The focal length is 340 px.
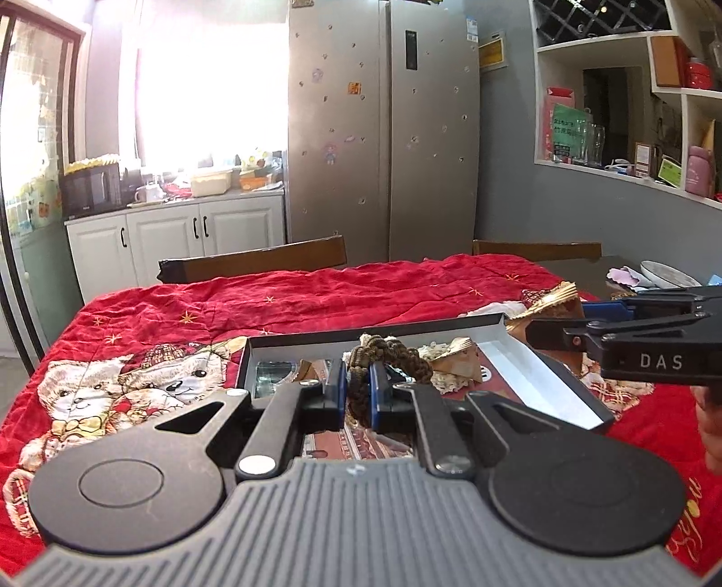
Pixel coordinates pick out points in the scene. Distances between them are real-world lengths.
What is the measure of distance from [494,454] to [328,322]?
403 millimetres

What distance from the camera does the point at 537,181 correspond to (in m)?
1.232

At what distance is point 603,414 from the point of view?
0.742ft

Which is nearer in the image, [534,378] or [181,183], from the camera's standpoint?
[534,378]

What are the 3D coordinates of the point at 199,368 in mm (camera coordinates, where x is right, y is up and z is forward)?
(-184, -95, 353)

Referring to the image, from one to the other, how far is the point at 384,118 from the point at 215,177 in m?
0.989

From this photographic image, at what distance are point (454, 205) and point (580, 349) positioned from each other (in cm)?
150.3

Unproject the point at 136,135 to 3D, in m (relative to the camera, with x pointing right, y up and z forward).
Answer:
(-1.480, 1.010, 1.720)

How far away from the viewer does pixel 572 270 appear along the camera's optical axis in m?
0.710

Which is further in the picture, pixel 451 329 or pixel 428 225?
pixel 428 225

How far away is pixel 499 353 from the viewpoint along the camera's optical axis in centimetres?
38.1

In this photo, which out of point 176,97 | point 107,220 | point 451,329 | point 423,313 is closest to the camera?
point 451,329

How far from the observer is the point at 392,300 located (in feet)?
1.725

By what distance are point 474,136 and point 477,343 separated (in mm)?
1382

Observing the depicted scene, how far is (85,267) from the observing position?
151.5 cm

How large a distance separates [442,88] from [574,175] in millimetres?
714

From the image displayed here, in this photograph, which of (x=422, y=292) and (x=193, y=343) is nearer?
(x=193, y=343)

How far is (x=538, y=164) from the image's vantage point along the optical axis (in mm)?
1203

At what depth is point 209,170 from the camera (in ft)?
5.552

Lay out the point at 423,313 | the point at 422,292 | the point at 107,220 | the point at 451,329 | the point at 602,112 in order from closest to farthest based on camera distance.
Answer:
the point at 451,329, the point at 423,313, the point at 422,292, the point at 602,112, the point at 107,220

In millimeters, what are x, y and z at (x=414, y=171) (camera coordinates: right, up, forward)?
(259, 521, 1444)

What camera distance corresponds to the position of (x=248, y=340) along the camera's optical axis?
35.2 cm

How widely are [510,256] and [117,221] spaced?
1863 mm
